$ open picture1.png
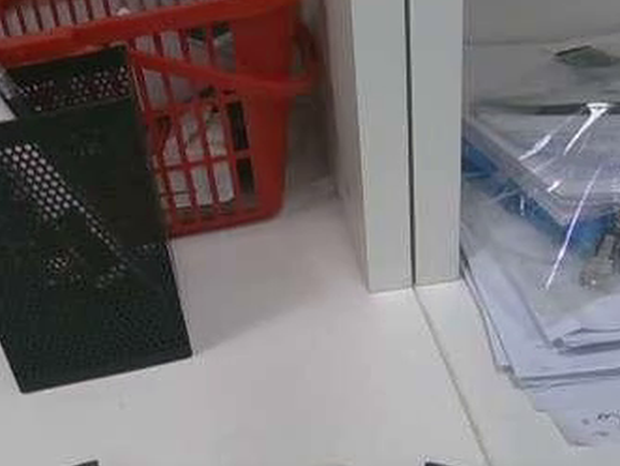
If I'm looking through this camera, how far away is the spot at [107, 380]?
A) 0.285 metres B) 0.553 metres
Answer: A) 0.285 metres
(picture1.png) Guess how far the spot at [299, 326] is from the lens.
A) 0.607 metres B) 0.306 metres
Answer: B) 0.306 metres
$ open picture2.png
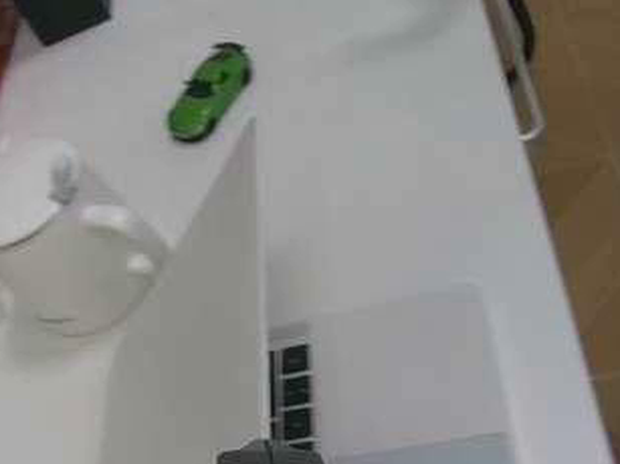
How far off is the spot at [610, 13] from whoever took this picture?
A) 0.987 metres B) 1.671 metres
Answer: B) 1.671 metres
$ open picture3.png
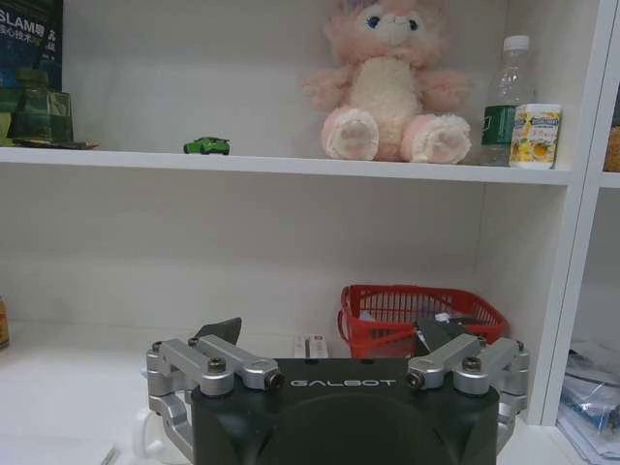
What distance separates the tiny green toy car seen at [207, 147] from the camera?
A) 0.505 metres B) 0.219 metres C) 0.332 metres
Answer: A) 0.505 metres
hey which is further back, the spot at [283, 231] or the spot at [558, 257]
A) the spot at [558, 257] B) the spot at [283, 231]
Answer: B) the spot at [283, 231]
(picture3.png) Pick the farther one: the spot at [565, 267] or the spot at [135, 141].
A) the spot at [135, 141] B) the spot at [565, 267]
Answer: A) the spot at [135, 141]
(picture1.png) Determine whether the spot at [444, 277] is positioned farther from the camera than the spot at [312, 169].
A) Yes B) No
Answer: B) No
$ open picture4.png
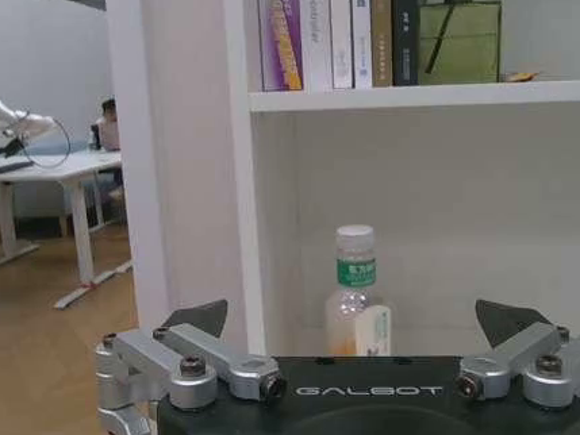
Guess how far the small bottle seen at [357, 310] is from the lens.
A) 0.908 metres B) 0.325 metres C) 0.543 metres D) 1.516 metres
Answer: C) 0.543 metres
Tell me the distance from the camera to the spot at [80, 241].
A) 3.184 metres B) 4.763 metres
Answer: A) 3.184 metres
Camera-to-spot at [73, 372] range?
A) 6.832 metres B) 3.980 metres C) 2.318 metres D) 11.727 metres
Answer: C) 2.318 metres
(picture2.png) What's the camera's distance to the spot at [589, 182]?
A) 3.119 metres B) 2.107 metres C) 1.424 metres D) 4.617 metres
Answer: C) 1.424 metres
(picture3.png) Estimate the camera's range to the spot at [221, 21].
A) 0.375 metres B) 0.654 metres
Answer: B) 0.654 metres
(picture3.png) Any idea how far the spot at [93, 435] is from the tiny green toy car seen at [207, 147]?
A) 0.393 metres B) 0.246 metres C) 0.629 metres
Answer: A) 0.393 metres
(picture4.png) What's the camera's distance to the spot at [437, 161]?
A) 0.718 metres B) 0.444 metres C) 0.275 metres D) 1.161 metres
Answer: A) 0.718 metres
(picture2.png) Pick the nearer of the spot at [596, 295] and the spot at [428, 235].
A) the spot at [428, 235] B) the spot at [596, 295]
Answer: A) the spot at [428, 235]
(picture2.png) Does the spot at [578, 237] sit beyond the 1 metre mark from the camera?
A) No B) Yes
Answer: B) Yes
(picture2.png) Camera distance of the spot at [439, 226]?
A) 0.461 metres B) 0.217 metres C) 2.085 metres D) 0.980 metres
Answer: A) 0.461 metres
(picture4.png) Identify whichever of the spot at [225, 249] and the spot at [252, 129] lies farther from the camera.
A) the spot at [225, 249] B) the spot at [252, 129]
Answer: A) the spot at [225, 249]
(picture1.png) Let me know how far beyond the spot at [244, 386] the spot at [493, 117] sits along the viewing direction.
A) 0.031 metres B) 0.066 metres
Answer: B) 0.066 metres
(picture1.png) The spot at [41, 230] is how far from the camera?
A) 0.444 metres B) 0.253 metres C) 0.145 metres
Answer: B) 0.253 metres
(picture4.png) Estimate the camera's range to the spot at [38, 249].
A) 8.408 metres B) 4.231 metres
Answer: B) 4.231 metres
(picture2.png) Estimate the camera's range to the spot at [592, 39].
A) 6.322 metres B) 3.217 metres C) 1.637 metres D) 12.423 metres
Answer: C) 1.637 metres
